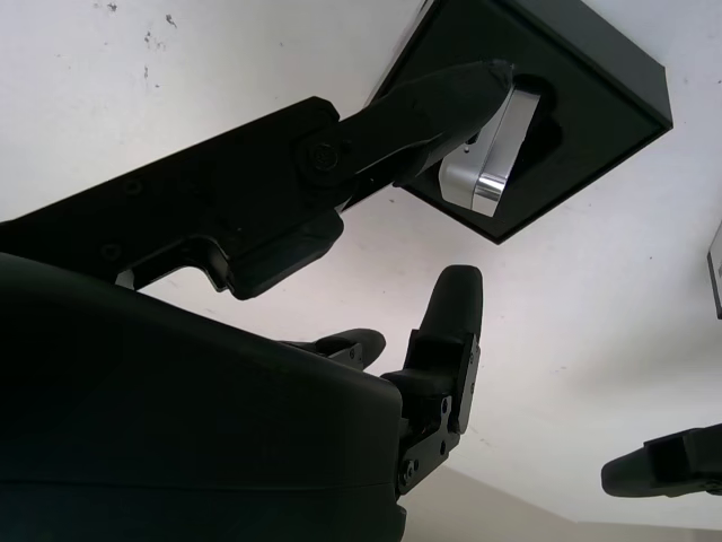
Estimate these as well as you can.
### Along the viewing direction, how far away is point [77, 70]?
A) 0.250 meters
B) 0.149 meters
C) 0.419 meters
A

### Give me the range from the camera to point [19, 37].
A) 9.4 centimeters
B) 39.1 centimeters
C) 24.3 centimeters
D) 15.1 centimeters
C

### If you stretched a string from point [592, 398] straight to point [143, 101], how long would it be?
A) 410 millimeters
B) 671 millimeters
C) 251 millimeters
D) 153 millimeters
A

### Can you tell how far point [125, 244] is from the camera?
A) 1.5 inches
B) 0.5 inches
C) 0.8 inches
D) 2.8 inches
D

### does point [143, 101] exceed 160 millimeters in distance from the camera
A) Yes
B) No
A

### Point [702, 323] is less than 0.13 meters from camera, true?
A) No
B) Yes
A

